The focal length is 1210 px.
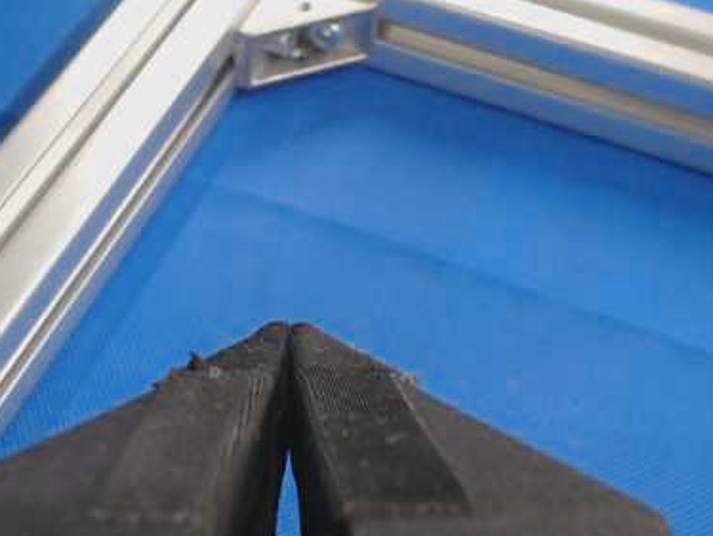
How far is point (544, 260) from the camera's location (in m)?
0.282

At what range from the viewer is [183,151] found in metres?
0.286

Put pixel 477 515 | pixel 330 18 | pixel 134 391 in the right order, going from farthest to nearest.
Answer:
pixel 330 18 → pixel 134 391 → pixel 477 515

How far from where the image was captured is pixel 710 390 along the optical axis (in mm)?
261

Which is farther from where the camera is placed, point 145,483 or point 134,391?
point 134,391

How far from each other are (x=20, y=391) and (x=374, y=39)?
0.434ft

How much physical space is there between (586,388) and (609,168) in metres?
0.069

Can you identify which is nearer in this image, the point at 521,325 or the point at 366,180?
the point at 521,325

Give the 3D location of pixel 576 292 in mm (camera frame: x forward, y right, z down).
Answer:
(276, 49, 6)

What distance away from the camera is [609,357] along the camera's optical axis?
26.4 centimetres

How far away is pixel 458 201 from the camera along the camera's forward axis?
292mm

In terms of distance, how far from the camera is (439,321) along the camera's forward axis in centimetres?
26.7

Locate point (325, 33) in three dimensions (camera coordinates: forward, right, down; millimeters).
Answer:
(307, -8, -59)

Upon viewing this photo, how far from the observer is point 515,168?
0.301 metres

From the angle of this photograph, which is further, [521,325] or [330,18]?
[330,18]

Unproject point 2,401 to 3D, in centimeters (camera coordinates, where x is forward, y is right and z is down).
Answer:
(23.2, -6.9, 2.6)

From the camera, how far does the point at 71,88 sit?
0.883ft

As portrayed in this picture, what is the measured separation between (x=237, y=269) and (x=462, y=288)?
50 mm

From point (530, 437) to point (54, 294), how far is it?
0.331 feet

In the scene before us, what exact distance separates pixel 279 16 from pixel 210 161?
41mm

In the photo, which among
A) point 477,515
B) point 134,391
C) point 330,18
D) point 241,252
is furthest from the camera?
point 330,18

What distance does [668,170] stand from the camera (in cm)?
30.5
